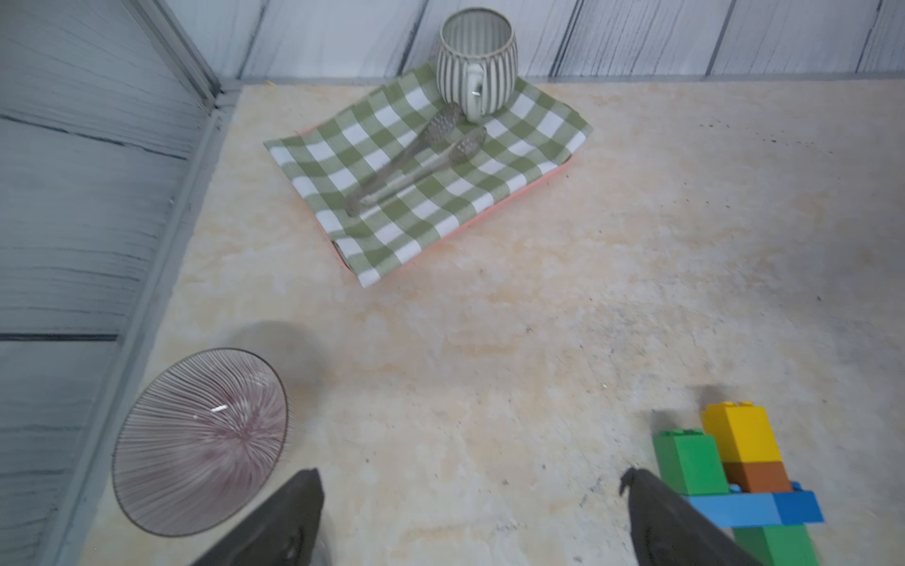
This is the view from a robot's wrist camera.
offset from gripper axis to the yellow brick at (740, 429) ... Right 22.2 cm; down 11.3 cm
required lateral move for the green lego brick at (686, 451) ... Right
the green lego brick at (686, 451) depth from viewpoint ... 24.8 cm
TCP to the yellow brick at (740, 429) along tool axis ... 12.0 cm
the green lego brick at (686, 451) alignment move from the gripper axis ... Right 17.5 cm; down 12.3 cm
